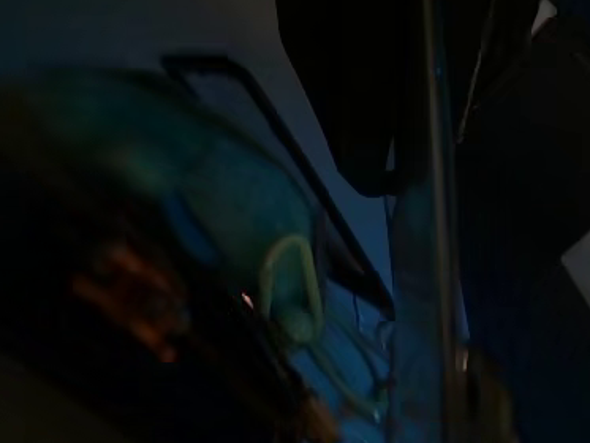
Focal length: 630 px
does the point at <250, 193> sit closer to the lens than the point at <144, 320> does No
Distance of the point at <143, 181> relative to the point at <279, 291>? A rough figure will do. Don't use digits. Two inches
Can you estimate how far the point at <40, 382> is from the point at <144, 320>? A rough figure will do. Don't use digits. One inch
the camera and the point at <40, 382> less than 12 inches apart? Yes
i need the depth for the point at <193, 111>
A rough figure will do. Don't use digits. Seven inches
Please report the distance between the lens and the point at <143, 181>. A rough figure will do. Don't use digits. Six inches
